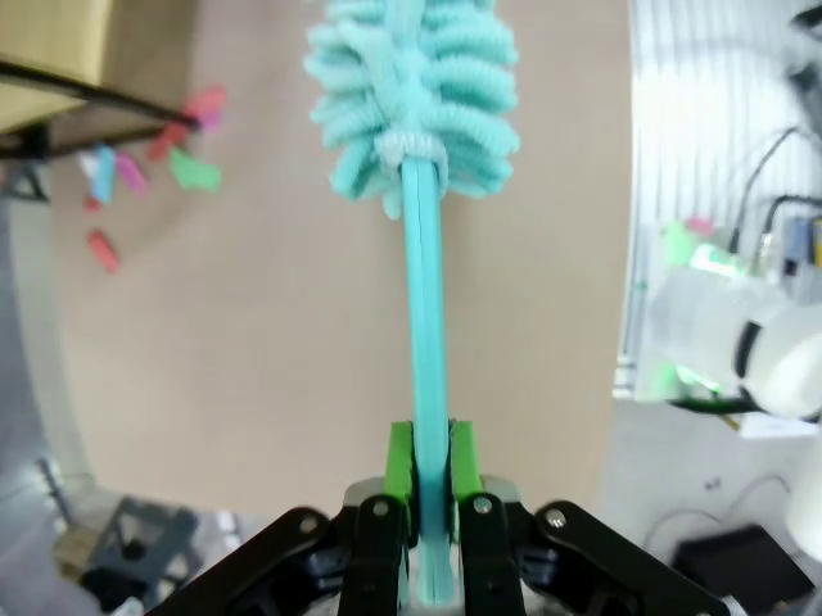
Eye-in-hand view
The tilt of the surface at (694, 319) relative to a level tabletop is 86 deg.
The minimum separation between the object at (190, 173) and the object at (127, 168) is 3 cm.
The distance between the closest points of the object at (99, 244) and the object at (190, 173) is 10 cm.
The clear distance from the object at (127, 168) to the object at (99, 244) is 6 cm.
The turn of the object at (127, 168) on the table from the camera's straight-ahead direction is 42 deg.
